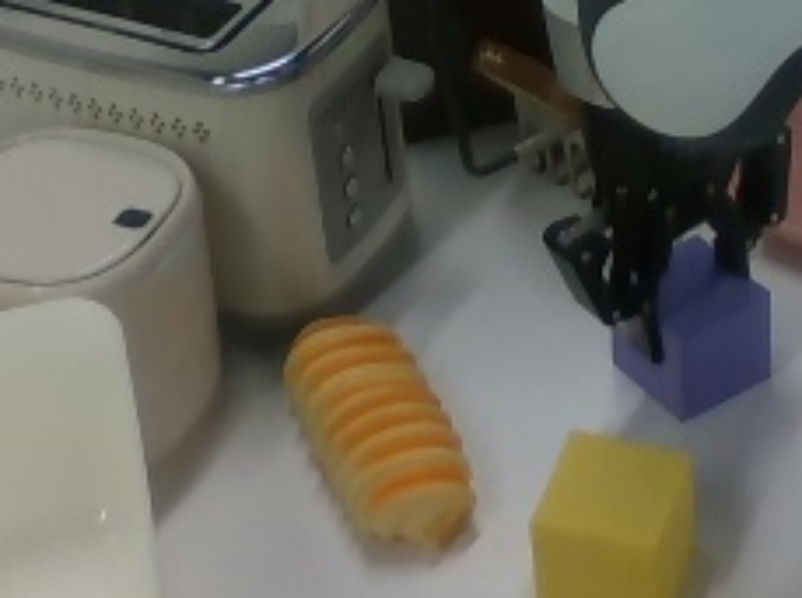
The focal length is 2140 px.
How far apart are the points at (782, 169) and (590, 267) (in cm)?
12.0
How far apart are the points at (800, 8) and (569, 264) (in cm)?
28.2
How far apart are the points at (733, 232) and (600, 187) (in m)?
0.085
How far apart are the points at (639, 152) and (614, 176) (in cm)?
2.3
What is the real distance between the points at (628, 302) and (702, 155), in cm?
10.1
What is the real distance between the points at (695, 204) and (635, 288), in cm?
5.1
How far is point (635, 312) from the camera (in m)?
1.062
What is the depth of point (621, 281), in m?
1.077
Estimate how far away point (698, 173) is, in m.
1.008
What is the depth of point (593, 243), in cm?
103.7
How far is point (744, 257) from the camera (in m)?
1.093
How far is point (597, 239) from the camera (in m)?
1.037
